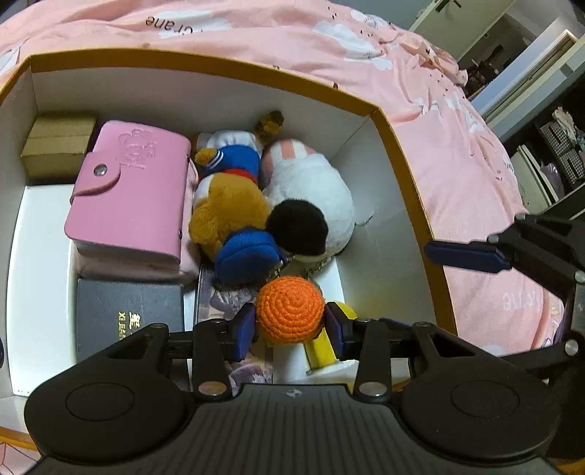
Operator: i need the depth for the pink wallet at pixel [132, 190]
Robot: Looks like 14.6 centimetres.
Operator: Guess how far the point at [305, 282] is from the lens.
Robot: It's about 14.9 centimetres away.
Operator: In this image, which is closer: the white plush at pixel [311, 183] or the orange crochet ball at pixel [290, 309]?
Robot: Should be the orange crochet ball.
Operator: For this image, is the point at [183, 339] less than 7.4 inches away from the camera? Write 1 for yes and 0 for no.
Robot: 1
